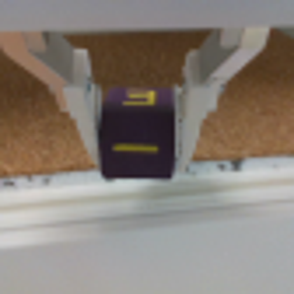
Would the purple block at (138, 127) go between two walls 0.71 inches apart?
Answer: no
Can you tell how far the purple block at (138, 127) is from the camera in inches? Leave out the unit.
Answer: 7
